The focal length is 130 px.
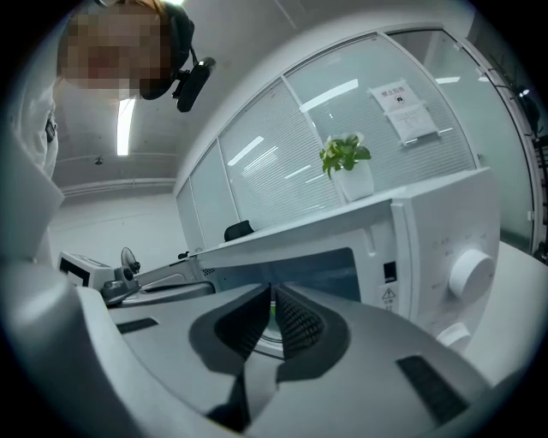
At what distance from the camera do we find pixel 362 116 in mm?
662

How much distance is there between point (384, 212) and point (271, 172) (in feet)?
3.71

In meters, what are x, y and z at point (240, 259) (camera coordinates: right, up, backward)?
(-0.053, -0.058, -0.177)

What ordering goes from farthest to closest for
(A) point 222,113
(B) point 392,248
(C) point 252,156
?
1. (A) point 222,113
2. (C) point 252,156
3. (B) point 392,248

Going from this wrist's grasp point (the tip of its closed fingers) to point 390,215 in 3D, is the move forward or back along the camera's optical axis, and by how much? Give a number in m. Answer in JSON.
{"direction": "back", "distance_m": 0.020}

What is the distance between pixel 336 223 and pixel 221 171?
1.70 metres

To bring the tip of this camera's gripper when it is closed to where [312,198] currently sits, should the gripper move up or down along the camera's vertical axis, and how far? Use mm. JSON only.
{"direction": "up", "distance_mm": 218}

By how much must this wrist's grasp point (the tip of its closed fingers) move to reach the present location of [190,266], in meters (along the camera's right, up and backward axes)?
(-0.172, -0.045, -0.123)

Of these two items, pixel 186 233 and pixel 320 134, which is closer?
pixel 320 134

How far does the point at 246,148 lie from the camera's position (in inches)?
49.03

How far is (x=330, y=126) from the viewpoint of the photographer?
0.80m

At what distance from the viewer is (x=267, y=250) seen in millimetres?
152

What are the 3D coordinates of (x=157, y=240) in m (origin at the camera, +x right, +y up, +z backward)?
(-2.609, -0.466, -2.194)

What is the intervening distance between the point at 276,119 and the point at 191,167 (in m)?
1.76

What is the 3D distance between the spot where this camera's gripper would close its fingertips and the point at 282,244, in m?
0.04

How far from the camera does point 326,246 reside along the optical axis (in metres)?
0.12

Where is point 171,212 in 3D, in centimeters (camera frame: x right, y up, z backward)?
(-248.1, 16.3, -254.7)

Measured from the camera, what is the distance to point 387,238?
9.1 cm

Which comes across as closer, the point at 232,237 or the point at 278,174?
the point at 278,174

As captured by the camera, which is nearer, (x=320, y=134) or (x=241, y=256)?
(x=241, y=256)

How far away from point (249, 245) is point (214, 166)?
1.80 metres

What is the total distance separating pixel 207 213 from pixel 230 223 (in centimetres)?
58.0

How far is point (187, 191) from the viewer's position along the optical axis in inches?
85.46

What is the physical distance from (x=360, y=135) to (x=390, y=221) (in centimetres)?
22.0

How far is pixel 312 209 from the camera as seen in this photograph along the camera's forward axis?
3.215 feet

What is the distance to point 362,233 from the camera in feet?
0.33

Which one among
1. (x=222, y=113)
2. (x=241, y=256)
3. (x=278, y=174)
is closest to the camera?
(x=241, y=256)
